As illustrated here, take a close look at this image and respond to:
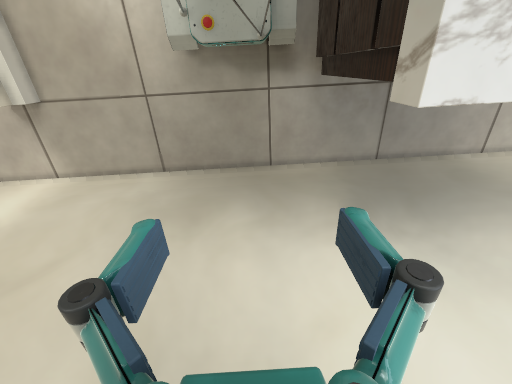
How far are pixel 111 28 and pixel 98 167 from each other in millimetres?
688

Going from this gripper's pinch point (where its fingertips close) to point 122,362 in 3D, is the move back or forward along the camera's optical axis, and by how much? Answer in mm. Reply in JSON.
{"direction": "back", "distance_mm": 69}

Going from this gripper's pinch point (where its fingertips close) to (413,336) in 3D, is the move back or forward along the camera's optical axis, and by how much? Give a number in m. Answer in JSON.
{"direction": "back", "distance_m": 0.059}

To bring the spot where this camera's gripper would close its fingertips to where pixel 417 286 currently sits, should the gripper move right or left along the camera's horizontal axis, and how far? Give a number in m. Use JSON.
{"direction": "right", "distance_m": 0.058}

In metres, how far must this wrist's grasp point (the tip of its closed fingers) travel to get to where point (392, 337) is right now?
0.08

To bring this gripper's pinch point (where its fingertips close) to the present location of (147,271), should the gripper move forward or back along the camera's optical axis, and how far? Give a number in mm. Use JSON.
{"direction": "back", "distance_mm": 23}

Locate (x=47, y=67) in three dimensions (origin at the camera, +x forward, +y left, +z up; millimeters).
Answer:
(1093, 956, 571)

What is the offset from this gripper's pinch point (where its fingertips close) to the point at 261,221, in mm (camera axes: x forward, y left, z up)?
(729, -23, -85)

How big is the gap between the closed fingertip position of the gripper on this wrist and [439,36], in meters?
0.38

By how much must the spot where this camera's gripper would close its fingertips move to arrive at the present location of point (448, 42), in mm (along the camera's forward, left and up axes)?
(181, -257, 219)

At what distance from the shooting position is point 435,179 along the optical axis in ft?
3.57

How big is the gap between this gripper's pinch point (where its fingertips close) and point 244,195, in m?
0.91

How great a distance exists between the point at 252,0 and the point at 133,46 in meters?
0.58

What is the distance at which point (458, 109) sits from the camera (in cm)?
123.9

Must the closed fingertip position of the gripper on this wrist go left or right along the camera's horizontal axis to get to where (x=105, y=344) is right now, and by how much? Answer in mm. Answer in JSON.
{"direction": "left", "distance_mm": 42}

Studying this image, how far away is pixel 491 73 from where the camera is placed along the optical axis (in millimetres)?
334

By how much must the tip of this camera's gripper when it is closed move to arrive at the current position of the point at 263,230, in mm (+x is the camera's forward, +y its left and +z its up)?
(681, -28, -110)

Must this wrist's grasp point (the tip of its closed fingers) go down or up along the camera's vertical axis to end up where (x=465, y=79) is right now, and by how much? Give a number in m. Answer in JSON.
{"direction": "up", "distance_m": 0.181}

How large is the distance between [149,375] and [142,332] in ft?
1.82

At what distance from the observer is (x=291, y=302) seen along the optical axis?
563 mm
